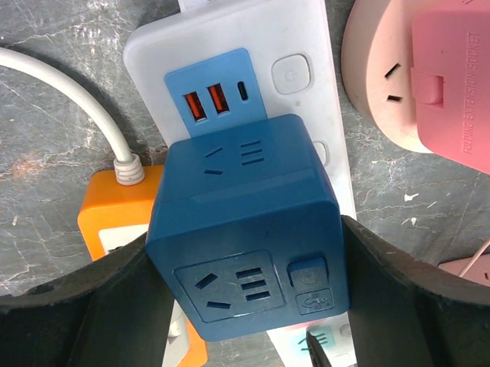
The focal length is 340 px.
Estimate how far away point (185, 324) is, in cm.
20.1
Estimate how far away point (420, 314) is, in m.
0.072
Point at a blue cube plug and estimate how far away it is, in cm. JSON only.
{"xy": [245, 238], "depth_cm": 10.3}
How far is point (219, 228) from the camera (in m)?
0.100
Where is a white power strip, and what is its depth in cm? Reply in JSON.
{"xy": [271, 24], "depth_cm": 12.2}
